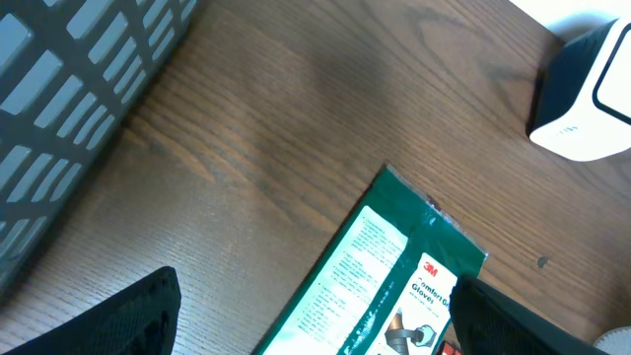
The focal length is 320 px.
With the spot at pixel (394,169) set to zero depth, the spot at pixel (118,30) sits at -16.1 cm.
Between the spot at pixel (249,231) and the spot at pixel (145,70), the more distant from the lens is the spot at pixel (249,231).
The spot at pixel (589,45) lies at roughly 32.3 cm from the camera.
